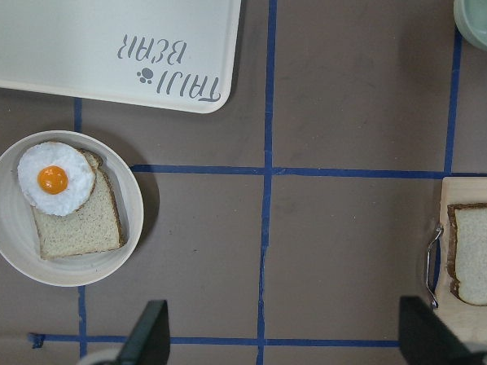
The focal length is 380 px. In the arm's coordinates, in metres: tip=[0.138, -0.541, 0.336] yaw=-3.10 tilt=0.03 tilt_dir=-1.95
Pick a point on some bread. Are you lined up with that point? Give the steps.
Bread: at (480, 242)
Going straight down, the gripper lands at: (260, 196)
Offset right in the image ≈ 0.284 m
Offset up in the image ≈ -0.061 m
Image right, in the arm's axes = (cos(yaw), sin(yaw)) = (cos(-3.10), sin(-3.10)) = (-0.999, -0.042)
Image up, in the arm's axes = (-sin(yaw), cos(yaw)) = (0.042, -0.999)
Move = offset right × image right + offset up × image up = 0.284 × (-0.999, -0.042) + (-0.061) × (0.042, -0.999) = (-0.286, 0.049) m
Target = tip + move = (0.138, -0.541) + (-0.286, 0.049) = (-0.148, -0.492) m
Distance to move = √((-0.286)² + 0.049²) = 0.290 m
Lined up (within 0.02 m)? 0.290 ≥ 0.02, so no
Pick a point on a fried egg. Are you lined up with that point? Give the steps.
Fried egg: at (57, 178)
Going straight down, the gripper lands at: (260, 196)
Offset right in the image ≈ -0.249 m
Offset up in the image ≈ 0.030 m
Image right, in the arm's axes = (cos(yaw), sin(yaw)) = (cos(-3.10), sin(-3.10)) = (-0.999, -0.042)
Image up, in the arm's axes = (-sin(yaw), cos(yaw)) = (0.042, -0.999)
Move = offset right × image right + offset up × image up = -0.249 × (-0.999, -0.042) + 0.030 × (0.042, -0.999) = (0.250, -0.020) m
Target = tip + move = (0.138, -0.541) + (0.250, -0.020) = (0.388, -0.561) m
Distance to move = √(0.250² + (-0.020)²) = 0.251 m
Lined up (within 0.02 m)? 0.251 ≥ 0.02, so no
